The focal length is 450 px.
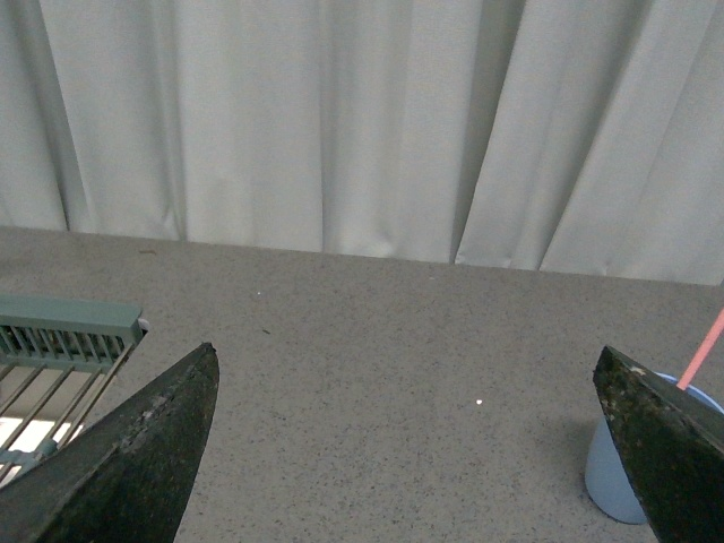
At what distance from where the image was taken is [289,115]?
555 millimetres

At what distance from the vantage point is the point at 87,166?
60.0 cm

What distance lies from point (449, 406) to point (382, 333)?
0.398 ft

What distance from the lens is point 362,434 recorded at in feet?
1.34

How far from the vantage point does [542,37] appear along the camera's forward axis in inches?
19.12

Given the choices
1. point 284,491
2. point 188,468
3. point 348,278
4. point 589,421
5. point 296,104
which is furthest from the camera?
point 348,278

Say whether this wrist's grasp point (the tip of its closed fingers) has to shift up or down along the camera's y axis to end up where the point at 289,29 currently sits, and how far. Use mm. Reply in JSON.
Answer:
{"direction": "up", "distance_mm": 297}

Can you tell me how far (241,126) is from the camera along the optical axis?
56.9cm

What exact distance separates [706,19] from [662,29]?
43 millimetres

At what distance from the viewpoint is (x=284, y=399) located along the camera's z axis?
43.7cm

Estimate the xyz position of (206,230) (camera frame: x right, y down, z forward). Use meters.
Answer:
(-0.226, -0.071, 0.660)

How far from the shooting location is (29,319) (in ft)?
1.61

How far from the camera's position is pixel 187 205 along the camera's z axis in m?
0.64

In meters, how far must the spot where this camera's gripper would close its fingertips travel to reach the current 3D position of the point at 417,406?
0.36

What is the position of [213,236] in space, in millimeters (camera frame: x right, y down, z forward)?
(-218, -62, 665)

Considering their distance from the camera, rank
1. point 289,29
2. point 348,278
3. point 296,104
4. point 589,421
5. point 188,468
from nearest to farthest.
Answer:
point 188,468 < point 589,421 < point 289,29 < point 296,104 < point 348,278

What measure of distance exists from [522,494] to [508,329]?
8.49 inches

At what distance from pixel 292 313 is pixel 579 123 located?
423mm

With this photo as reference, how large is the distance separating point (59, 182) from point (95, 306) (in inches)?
10.23

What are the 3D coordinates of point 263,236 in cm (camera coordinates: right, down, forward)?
(-14.3, -6.1, 65.8)

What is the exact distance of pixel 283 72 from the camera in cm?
52.8

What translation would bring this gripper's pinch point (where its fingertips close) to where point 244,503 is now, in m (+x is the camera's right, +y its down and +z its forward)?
(-0.100, 0.156, 0.246)

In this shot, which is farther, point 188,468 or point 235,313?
point 235,313

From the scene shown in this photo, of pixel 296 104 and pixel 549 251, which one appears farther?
pixel 549 251

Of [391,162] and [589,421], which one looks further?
[391,162]

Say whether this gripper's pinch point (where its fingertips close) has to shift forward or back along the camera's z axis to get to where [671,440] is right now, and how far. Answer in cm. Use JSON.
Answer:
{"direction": "back", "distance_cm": 2.5}

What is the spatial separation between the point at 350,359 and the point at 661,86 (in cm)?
46.3
